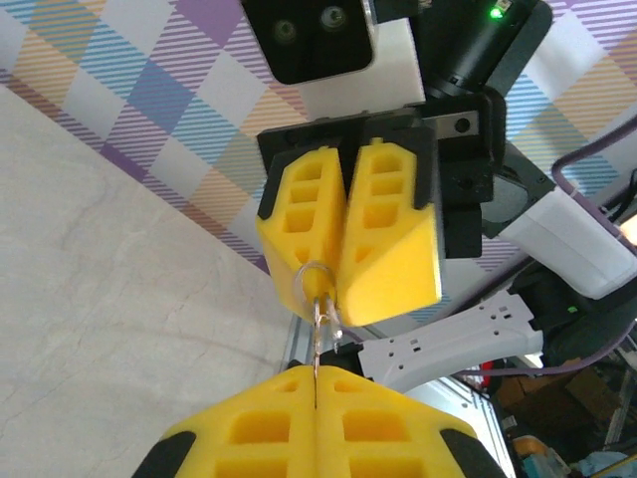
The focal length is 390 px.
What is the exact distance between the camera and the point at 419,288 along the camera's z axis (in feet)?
0.37

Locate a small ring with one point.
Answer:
[316, 276]

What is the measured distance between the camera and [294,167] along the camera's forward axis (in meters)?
0.14

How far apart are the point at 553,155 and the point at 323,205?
26.06 inches

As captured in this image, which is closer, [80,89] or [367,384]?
[367,384]

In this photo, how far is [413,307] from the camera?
0.12m

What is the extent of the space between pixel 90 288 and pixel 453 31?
465 mm

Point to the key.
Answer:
(317,351)

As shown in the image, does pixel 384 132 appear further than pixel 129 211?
No

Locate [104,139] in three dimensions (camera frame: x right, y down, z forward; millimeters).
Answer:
(-375, -180, 695)

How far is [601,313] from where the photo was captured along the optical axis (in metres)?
0.37

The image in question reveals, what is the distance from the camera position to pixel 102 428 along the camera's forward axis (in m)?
0.38

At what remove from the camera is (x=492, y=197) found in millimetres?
165

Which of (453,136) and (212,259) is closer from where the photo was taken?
(453,136)

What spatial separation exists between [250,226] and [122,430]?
430mm

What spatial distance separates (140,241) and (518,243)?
1.616ft

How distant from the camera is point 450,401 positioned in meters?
0.83

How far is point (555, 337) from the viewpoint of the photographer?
1.316 feet

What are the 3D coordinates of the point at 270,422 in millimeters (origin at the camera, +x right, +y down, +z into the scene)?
(-8, 33, 70)
